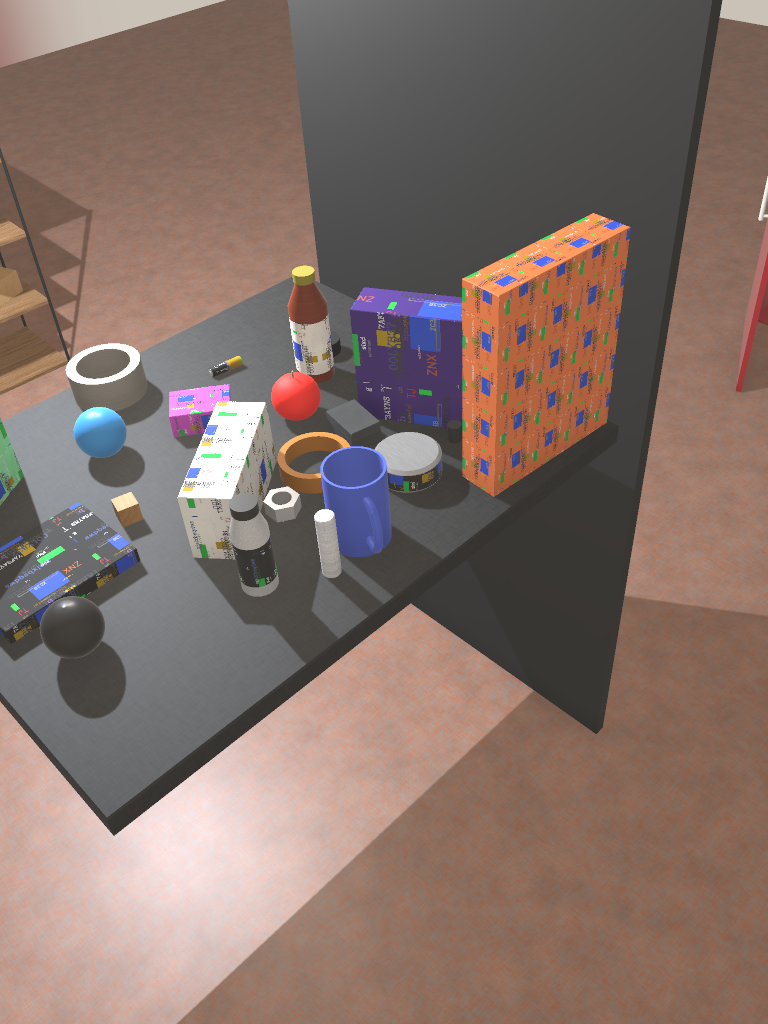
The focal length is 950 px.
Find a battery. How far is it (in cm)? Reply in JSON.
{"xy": [225, 366], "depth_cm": 138.3}
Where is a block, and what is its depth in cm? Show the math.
Position in the image: (354, 424)
Edge pixels: (334, 408), (373, 442)
Apparent size = sqrt((373 - 334)^2 + (442 - 408)^2) = 52 px
Real size: about 7.1 cm
Distance = focal length * real size / apparent size = 950 * 7.1 / 52 = 129.7 cm
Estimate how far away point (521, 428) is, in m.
1.120
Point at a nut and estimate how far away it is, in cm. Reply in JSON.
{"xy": [285, 499], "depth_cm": 116.4}
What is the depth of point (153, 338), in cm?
289.2
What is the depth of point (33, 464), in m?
1.257
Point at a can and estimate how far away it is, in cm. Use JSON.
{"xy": [411, 461], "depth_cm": 116.0}
